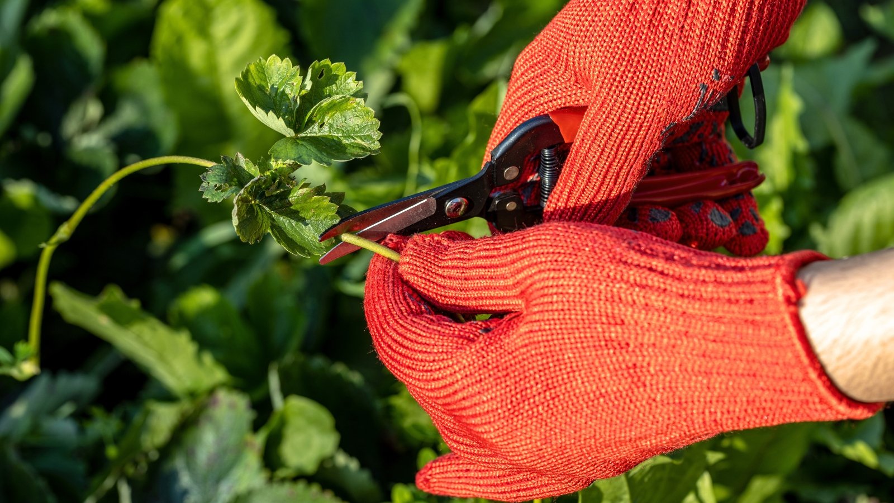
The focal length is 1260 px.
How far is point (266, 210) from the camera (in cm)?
44.3
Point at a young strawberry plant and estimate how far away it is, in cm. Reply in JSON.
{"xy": [266, 181], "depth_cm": 44.1}
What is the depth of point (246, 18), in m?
0.789
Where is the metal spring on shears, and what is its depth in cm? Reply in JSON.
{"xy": [548, 172], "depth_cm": 47.5}
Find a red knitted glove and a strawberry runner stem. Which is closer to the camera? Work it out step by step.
Red knitted glove: pixel (589, 352), depth ≈ 41.6 cm
Strawberry runner stem: pixel (76, 220), depth ≈ 53.1 cm
Compare the depths: 41.6 < 53.1
Closer to the camera: red knitted glove
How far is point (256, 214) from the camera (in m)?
0.441
